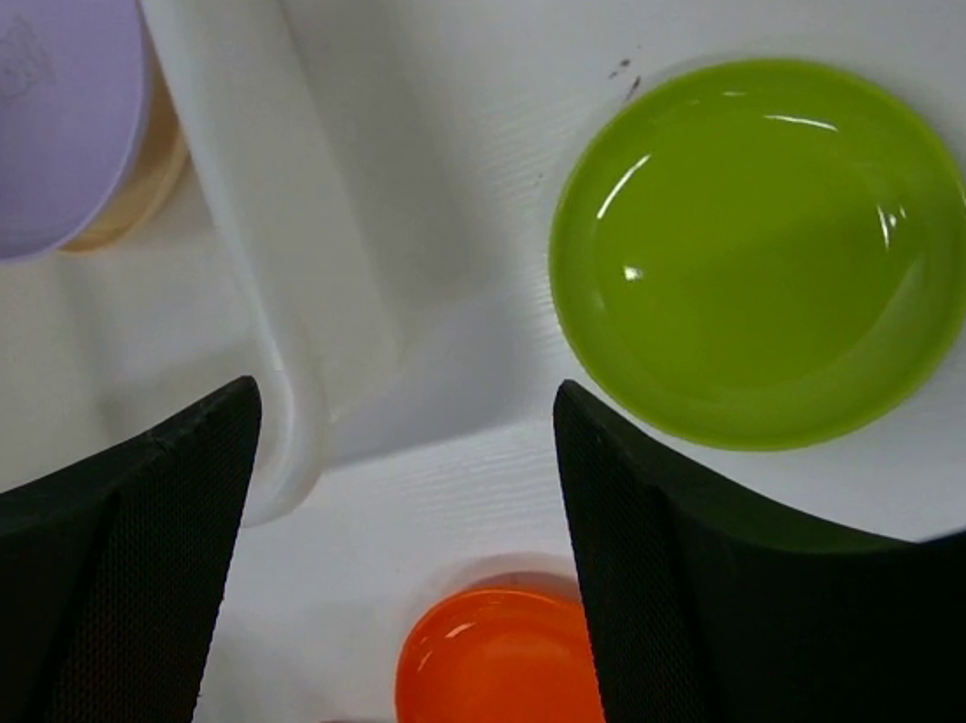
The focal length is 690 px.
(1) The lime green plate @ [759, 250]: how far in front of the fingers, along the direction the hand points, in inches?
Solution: About 4.4 in.
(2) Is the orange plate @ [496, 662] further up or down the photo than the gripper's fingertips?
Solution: Down.
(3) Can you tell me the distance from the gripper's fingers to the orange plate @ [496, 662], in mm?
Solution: About 252 mm.
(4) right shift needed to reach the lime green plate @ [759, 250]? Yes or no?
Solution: Yes.
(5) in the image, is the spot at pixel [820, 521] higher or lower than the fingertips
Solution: Lower.
